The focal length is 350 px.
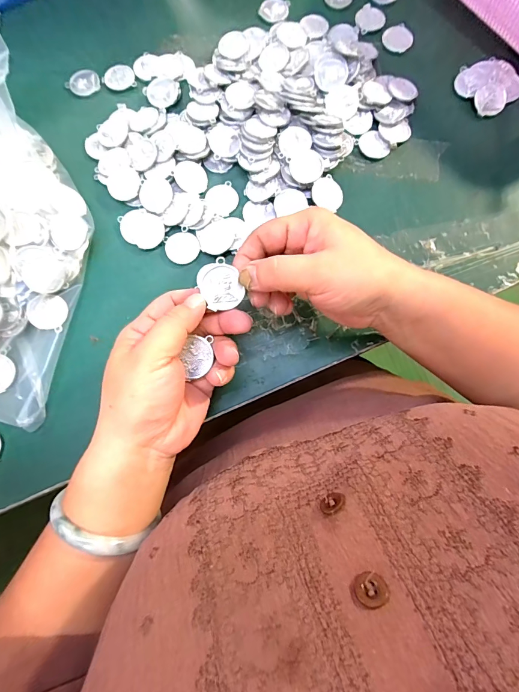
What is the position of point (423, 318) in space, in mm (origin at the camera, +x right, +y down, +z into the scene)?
(106, -18, 227)

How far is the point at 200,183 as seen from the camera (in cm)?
31.9

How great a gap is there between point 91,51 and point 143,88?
0.09 meters

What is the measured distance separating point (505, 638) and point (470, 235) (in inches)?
11.38

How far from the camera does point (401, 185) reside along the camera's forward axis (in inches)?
12.62

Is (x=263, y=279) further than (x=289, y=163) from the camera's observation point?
No

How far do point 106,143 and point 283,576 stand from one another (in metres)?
0.37

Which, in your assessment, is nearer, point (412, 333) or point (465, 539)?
point (465, 539)

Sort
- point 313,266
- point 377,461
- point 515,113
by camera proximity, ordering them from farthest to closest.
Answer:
1. point 515,113
2. point 313,266
3. point 377,461

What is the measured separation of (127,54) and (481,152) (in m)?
0.36

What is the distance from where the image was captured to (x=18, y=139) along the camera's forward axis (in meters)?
0.28

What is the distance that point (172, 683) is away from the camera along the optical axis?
5.24 inches

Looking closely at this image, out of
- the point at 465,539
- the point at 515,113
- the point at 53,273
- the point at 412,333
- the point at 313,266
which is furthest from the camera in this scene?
the point at 515,113

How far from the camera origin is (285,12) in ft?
1.18

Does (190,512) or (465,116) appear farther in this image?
(465,116)

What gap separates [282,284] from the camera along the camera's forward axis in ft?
0.71

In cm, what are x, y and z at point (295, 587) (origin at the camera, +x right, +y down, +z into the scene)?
(1.5, 10.1, 14.8)

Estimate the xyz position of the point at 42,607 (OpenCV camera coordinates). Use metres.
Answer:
(-0.124, 0.150, 0.203)

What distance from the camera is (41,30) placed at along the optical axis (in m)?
0.38

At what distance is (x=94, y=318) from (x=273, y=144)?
218 millimetres

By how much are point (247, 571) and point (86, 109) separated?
0.41m

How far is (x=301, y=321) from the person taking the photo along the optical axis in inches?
11.56

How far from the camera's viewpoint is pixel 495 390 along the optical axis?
0.821 ft
